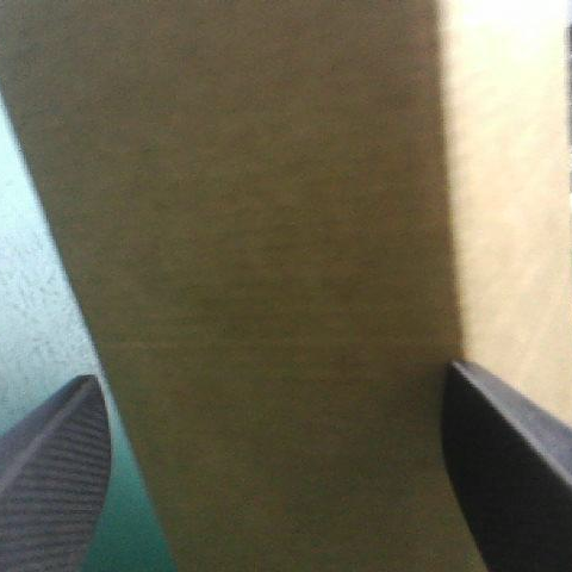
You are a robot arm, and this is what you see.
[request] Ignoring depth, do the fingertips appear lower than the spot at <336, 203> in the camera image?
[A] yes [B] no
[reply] A
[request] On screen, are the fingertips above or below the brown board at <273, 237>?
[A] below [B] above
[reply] A
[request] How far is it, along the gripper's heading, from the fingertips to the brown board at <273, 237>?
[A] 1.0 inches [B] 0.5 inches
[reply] B
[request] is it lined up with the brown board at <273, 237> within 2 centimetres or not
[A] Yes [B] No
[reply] B
